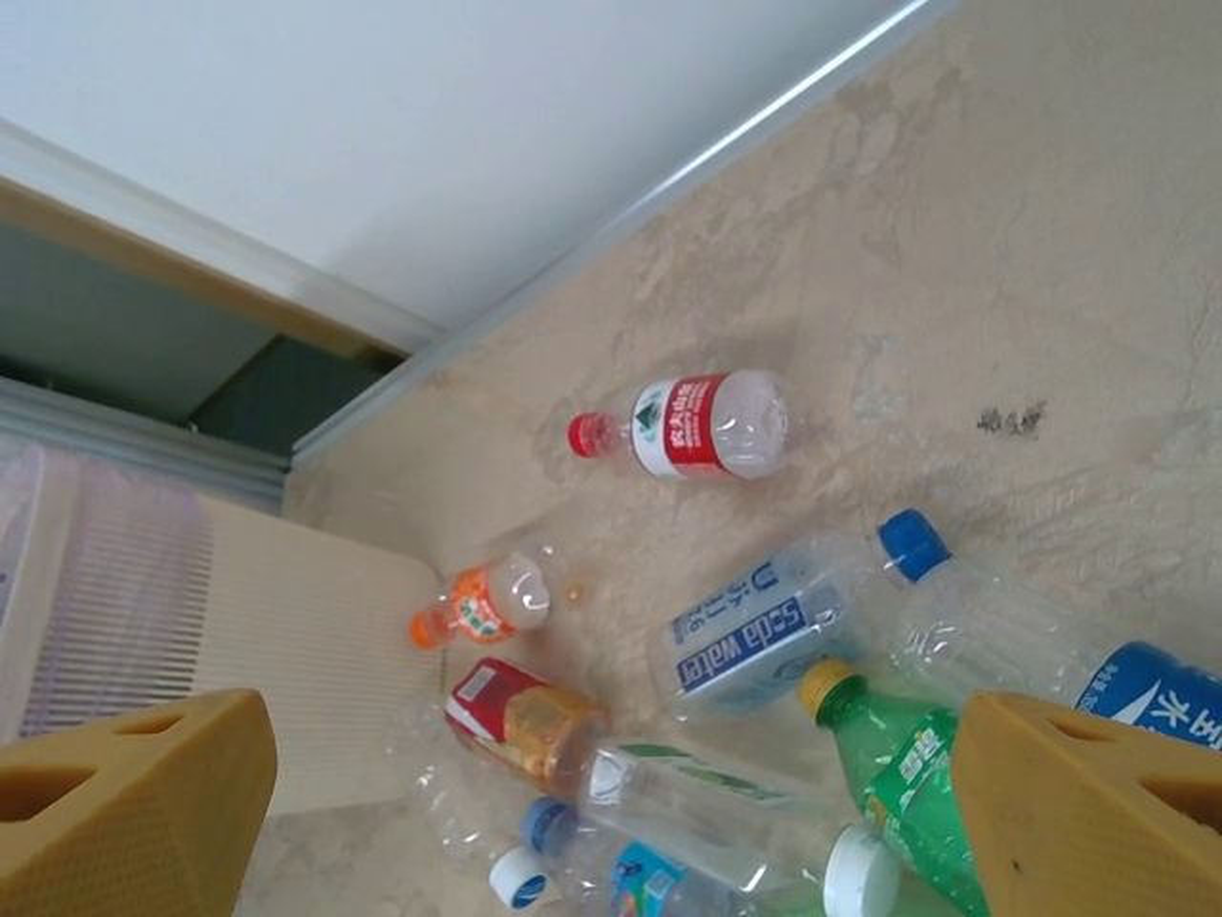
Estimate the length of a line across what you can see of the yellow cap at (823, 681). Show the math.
Actual size ≈ 2.8 cm
Edges: (802, 703), (843, 662)
Apparent size = sqrt((843 - 802)^2 + (703 - 662)^2) = 58 px
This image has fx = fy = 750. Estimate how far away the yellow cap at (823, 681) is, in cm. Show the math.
Distance from the camera = focal length * actual size / apparent size = 750 * 2.8 / 58 = 36.2 cm
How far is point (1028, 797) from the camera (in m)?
0.08
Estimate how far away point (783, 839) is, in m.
0.34
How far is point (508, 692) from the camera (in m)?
0.48
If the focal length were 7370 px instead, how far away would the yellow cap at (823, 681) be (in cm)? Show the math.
Distance from the camera = focal length * actual size / apparent size = 7370 * 2.8 / 58 = 355.8 cm
